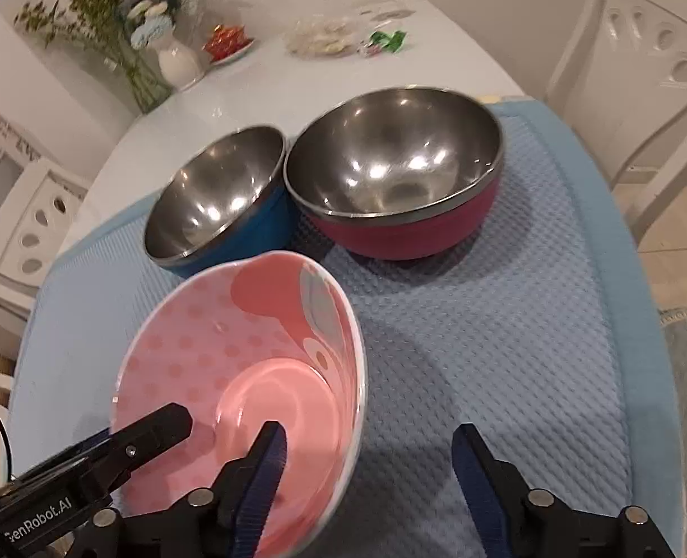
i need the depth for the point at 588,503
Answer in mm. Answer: Around 99 mm.
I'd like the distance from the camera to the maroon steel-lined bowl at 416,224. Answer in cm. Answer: Somewhere near 14.6 cm.
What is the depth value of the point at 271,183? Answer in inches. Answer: 7.1 in or so.
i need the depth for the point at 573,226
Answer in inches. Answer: Its depth is about 6.8 in.
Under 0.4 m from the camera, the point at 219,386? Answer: yes
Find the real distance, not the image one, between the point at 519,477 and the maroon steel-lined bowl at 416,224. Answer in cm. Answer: Around 10.8 cm.
